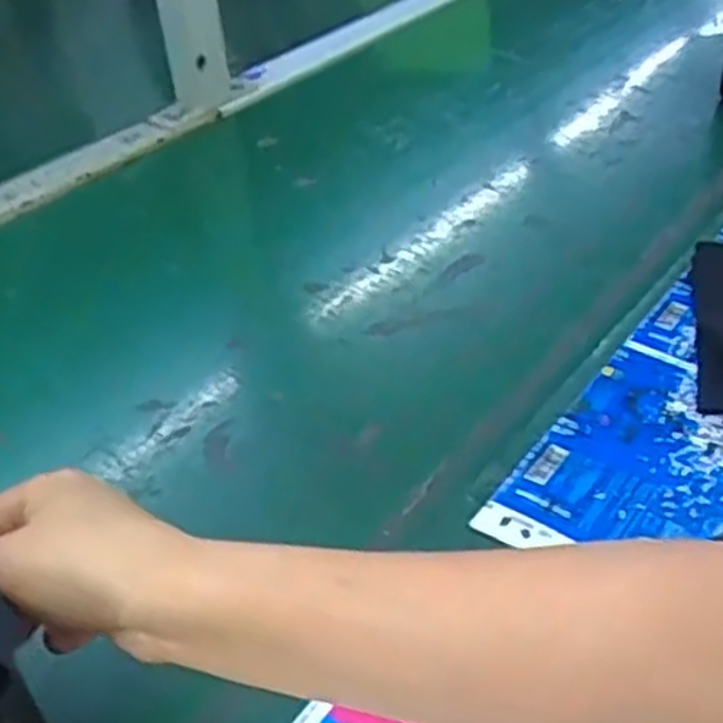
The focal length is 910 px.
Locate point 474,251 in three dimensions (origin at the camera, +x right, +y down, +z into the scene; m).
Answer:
(0.087, -0.084, 0.690)

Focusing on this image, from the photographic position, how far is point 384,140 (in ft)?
2.81

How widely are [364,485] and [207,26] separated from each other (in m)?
0.51

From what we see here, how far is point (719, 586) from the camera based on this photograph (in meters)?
0.29

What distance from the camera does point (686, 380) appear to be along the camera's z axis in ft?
1.88

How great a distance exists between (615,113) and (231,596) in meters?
0.69

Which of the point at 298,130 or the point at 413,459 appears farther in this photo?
the point at 298,130

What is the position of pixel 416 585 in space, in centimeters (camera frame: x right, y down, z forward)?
(2.0, 7.9, 32.4)

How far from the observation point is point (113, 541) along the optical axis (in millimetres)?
334

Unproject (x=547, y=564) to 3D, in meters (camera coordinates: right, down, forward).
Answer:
(0.067, 0.073, 0.323)

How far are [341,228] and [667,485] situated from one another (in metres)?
0.40

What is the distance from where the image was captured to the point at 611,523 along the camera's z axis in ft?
1.63

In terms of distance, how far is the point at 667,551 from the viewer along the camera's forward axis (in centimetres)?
31.5

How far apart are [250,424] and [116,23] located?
2.853 ft

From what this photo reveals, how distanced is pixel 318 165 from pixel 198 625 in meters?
0.59

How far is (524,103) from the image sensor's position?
895mm

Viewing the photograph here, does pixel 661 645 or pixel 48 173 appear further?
pixel 48 173

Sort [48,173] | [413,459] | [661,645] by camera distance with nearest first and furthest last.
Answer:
[661,645]
[413,459]
[48,173]

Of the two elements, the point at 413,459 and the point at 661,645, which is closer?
the point at 661,645

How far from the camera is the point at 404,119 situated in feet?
2.86

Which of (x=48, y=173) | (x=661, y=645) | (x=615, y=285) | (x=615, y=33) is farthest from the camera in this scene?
(x=615, y=33)

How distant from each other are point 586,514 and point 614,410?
88 millimetres

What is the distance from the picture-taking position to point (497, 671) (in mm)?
312
